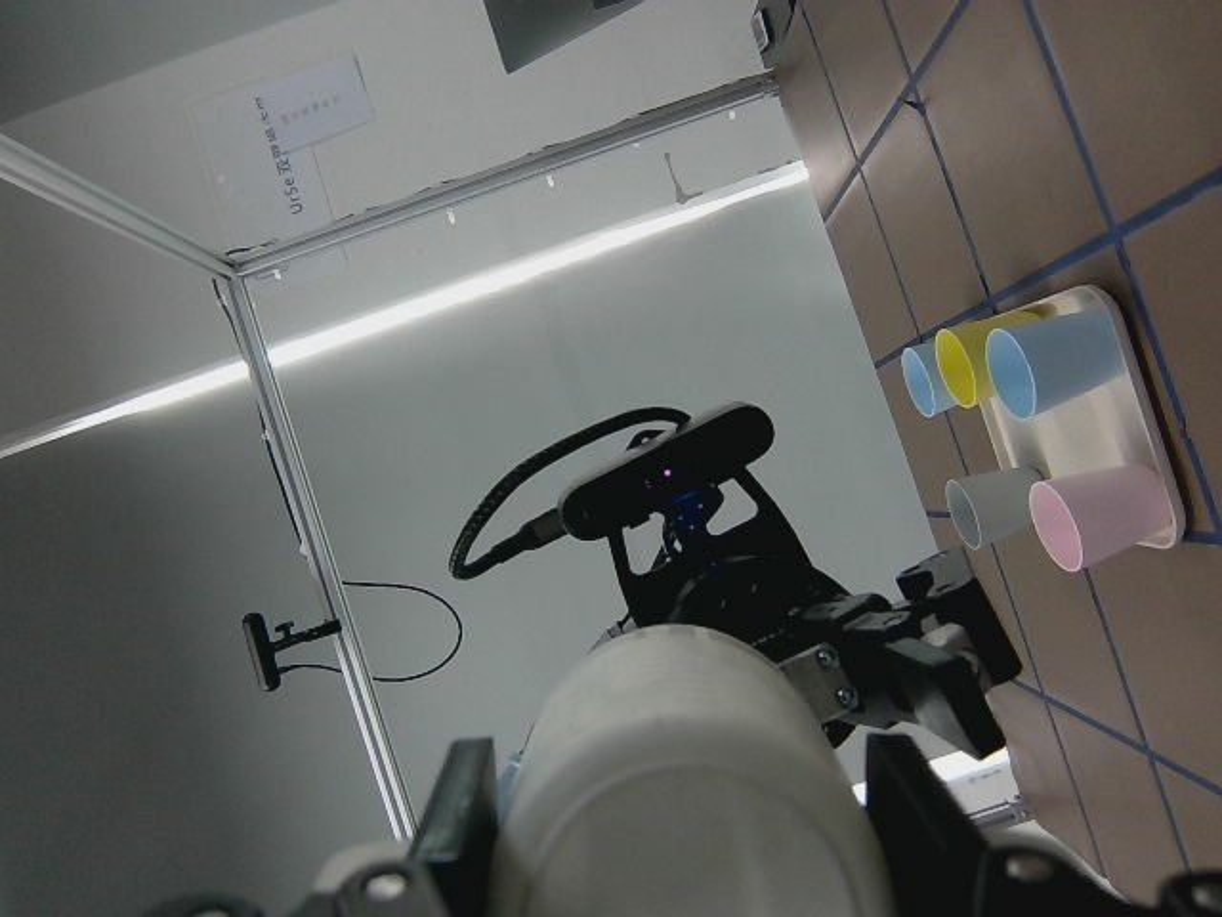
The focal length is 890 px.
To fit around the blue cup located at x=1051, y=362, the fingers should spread 0.066 meters.
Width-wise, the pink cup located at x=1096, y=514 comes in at 0.066 meters.
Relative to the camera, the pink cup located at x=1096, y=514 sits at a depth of 0.685 meters.
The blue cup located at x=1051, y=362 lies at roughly 0.674 meters from the camera.
